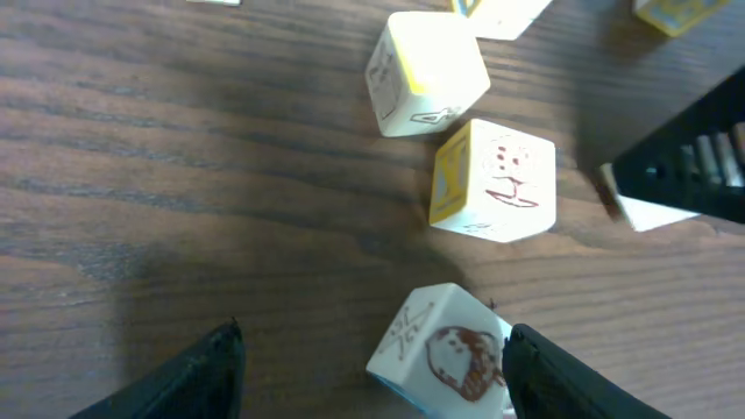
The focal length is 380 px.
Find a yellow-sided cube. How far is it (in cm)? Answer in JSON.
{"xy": [495, 179], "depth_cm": 11.9}
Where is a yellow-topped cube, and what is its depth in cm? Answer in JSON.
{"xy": [425, 70], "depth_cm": 12.2}
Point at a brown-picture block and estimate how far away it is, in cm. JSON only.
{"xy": [448, 350], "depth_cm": 9.9}
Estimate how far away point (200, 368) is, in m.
0.07
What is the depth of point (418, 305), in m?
0.12
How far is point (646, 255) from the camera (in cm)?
17.0
